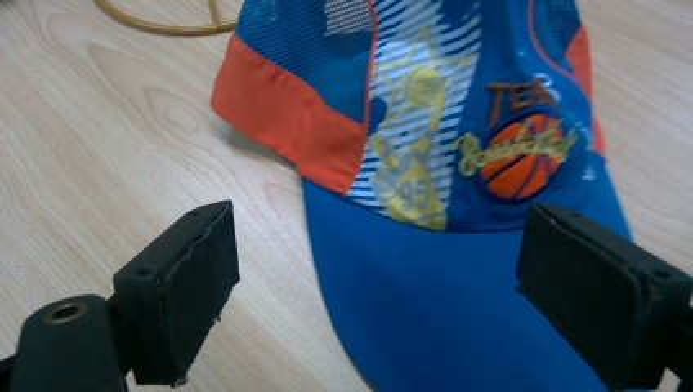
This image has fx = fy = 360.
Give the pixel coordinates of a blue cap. (456, 203)
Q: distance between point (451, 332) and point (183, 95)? About 188 mm.
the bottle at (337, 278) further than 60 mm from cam I can't answer that: there isn't a bottle in the photo.
